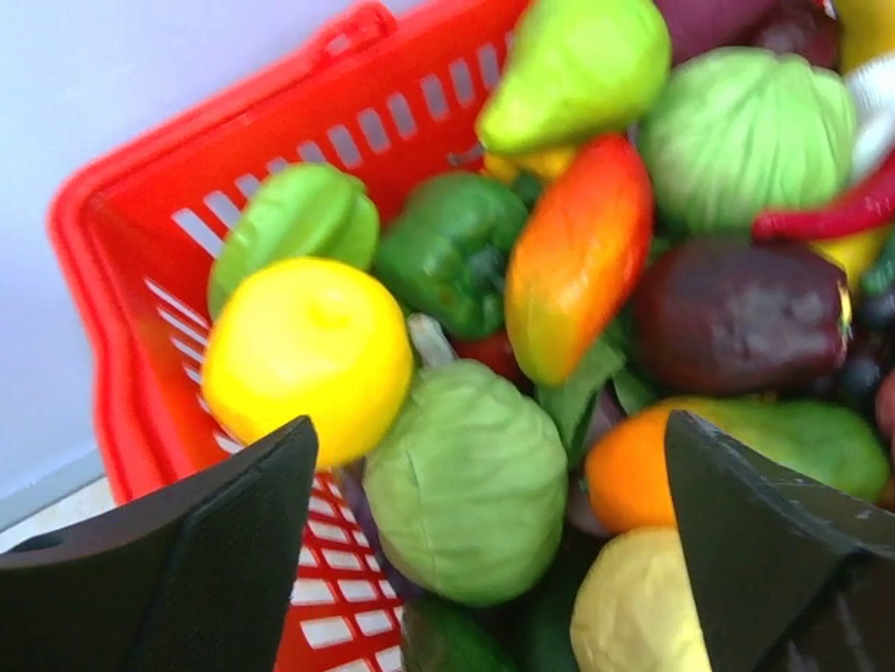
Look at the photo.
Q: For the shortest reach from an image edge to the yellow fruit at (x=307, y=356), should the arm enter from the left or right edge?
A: left
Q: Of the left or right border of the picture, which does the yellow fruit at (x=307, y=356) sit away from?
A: right
